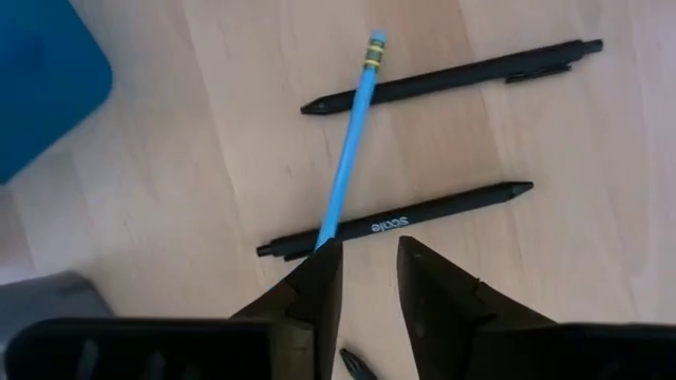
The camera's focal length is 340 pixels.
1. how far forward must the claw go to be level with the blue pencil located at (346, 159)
around 7.8 centimeters
